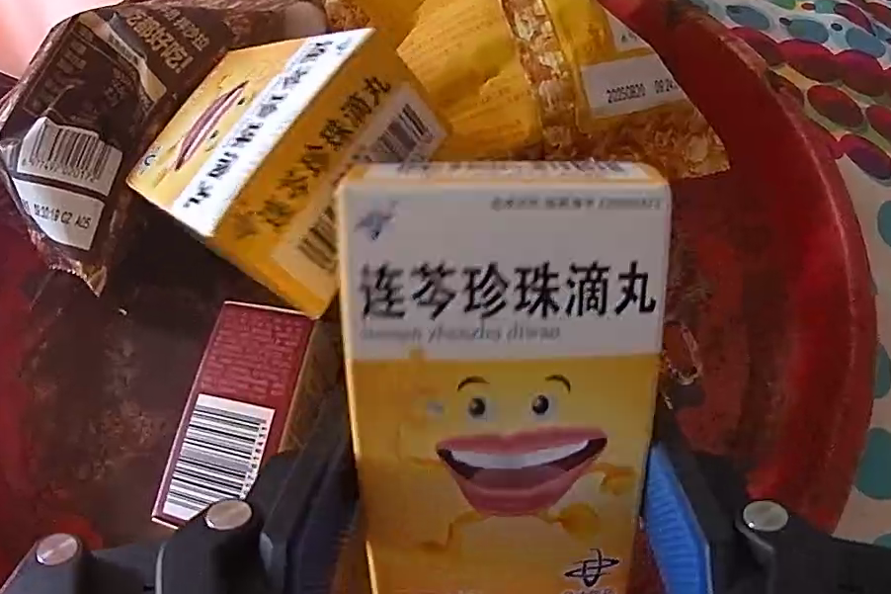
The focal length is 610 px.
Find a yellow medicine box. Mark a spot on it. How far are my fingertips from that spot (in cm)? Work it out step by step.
Where the fingertips would meet: at (495, 393), depth ~ 13.1 cm
Yellow medicine box: at (506, 393), depth ~ 9.1 cm
Forward = object depth - fingertip depth = 9.1 - 13.1 = -4.0 cm
Right of the fingertips ~ 0.2 cm
Down from the fingertips ~ -1.0 cm
Total distance = sqrt(forward**2 + right**2 + down**2) = sqrt((-4.0)**2 + 0.2**2 + (-1.0)**2) = 4.1 cm
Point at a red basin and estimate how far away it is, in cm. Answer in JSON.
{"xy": [821, 343], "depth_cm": 15.0}
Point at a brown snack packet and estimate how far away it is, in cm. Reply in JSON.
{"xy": [80, 136], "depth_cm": 14.7}
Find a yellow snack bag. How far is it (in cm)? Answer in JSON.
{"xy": [495, 45], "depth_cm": 16.1}
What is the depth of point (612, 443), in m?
0.093
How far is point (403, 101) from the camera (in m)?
0.119
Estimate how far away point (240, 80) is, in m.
0.139
